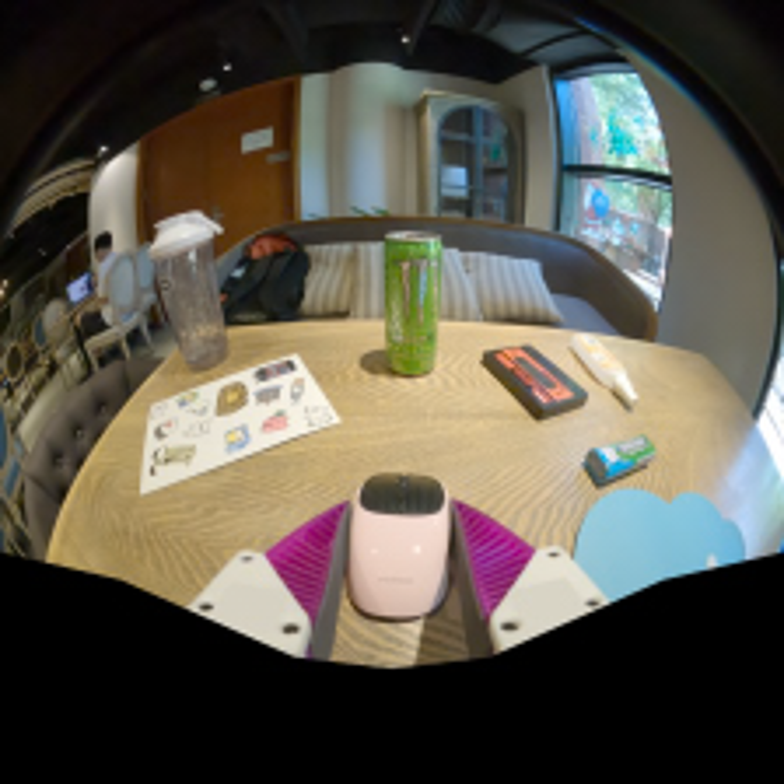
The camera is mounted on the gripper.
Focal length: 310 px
The real width of the green bottle is roughly 2.1 inches.
The mouse is at a depth of 4.6 inches.
